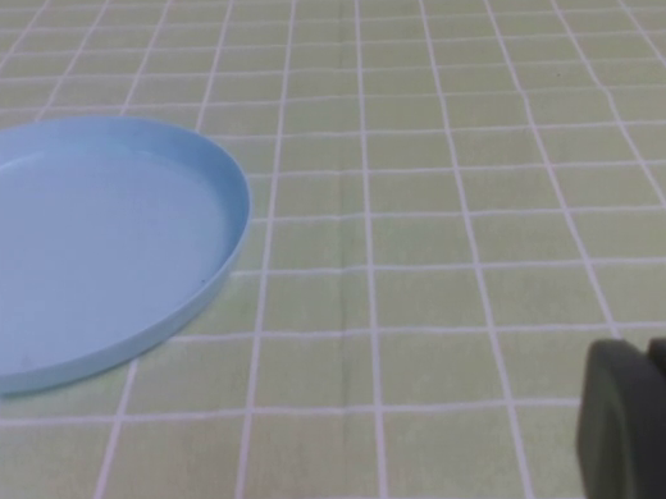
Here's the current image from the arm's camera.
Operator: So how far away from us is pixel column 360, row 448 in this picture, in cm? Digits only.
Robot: 26.9
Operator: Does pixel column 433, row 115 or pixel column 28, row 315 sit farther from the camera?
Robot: pixel column 433, row 115
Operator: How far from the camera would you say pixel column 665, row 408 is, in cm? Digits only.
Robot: 8.9
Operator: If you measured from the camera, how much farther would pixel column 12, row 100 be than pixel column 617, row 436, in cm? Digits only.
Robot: 37.7
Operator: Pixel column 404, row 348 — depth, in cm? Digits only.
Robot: 30.4
